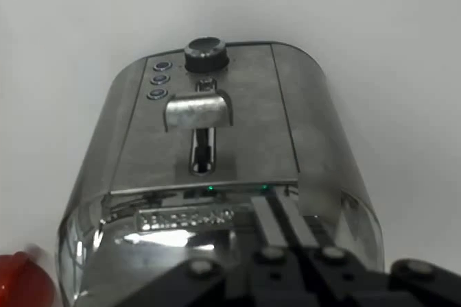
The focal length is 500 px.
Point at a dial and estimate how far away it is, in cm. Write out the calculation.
Position in the image: (206, 55)
Edge pixels: (185, 57), (226, 52)
Span in pixels = sqrt((226 - 185)^2 + (57 - 52)^2) = 41 px
Physical span: about 2.4 cm
Depth = focal length * physical span / span in pixels = 500 * 2.4 / 41 = 29.3 cm
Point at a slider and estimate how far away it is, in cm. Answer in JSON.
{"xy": [197, 111], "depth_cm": 22.3}
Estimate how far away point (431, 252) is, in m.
0.418
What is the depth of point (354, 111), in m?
0.363
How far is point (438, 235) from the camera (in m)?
0.409
